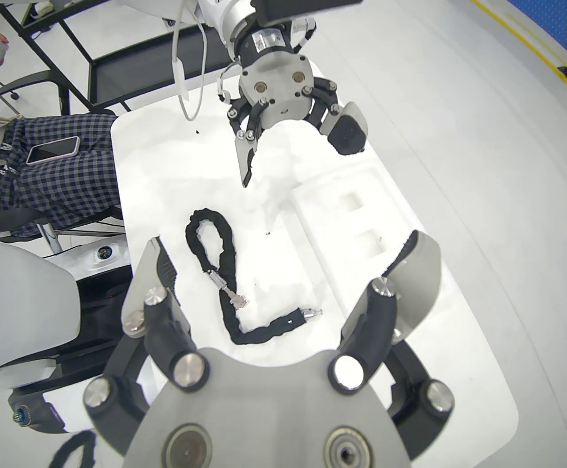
Q1. distance camera the white tabletop seen at x=155, y=177
Reply in plain English.
A1. Maybe 495 millimeters.

Q2. how about the key seen at x=237, y=302, is it farther than 300 millimeters from the camera
Return a boolean.
A2. true

Q3. i need the depth for the spot at x=262, y=99
Reply in plain English.
A3. The camera is 201 millimeters from the spot at x=262, y=99.

Q4. From this vantage point, how far off is the bare metal pin seen at x=311, y=313? Reply in plain English.
A4. 393 millimeters from the camera.

Q5. What distance is the foam tray seen at x=310, y=213 from the camera at? Reply in plain English.
A5. I'd say 427 millimeters.

Q6. Please determine how far apart the bare metal pin seen at x=311, y=313 and the foam tray seen at x=310, y=213 are. Reply in plain English.
A6. They're about 193 millimeters apart.

